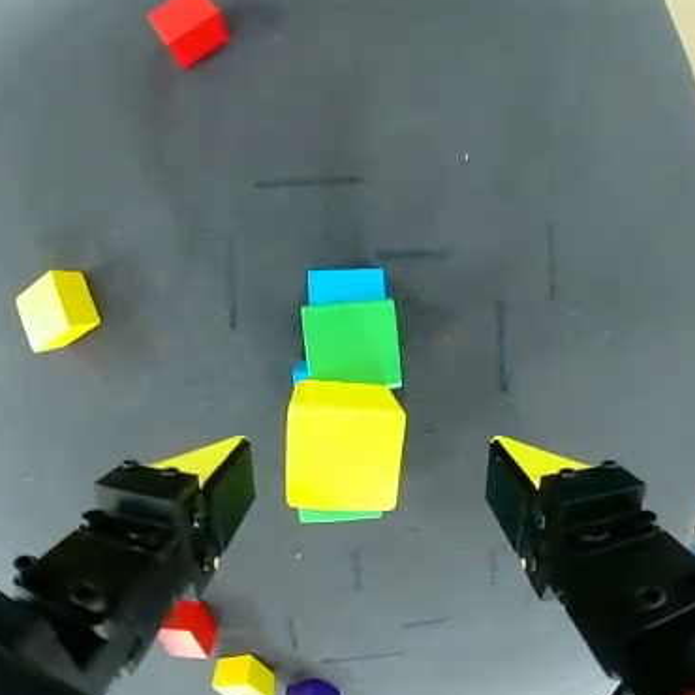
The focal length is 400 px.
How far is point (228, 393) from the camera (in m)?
0.176
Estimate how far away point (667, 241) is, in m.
0.208
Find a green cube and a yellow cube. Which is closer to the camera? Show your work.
Green cube: pixel (354, 344), depth ≈ 12.6 cm
Yellow cube: pixel (344, 438), depth ≈ 9.5 cm
Depths: 9.5 < 12.6
Answer: yellow cube
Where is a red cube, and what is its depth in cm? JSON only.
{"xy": [190, 25], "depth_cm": 14.1}
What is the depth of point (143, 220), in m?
0.168
